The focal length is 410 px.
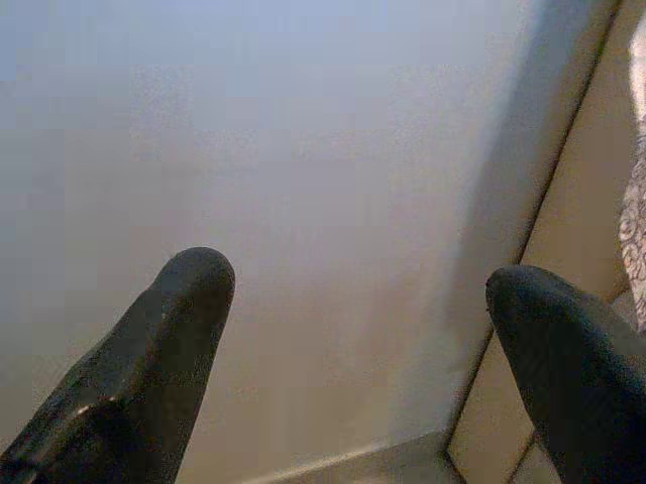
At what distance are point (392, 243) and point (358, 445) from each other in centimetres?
47.8

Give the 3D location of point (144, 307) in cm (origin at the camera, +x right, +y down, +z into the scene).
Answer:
(-3.2, 1.2, 7.3)

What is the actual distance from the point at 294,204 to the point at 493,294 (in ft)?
1.188

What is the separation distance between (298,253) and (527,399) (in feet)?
1.342

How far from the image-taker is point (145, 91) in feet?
1.134

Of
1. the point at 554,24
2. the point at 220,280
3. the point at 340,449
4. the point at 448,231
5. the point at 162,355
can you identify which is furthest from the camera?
the point at 340,449

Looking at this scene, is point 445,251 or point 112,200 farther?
point 445,251

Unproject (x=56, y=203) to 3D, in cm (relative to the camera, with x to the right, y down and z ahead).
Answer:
(-24.4, -3.6, 37.1)

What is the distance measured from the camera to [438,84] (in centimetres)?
43.0

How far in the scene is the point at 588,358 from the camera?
68 millimetres

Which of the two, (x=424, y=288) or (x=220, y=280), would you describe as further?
(x=424, y=288)

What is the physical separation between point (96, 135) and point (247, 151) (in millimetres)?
131

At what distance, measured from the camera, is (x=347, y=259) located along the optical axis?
51.9 centimetres

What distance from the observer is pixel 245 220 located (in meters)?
0.444

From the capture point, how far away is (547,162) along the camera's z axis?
54.0 cm

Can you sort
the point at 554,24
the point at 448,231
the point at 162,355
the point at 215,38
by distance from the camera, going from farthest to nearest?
the point at 448,231
the point at 554,24
the point at 215,38
the point at 162,355

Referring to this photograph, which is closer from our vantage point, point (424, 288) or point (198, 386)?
point (198, 386)

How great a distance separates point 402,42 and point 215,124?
0.194 metres

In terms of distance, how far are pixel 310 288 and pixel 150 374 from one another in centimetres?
46.4

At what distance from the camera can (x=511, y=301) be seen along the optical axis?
9.4 centimetres

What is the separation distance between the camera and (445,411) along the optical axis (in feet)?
2.736

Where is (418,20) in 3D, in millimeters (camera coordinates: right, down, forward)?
(88, -210, 387)

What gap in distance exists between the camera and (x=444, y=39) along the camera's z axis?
406 millimetres
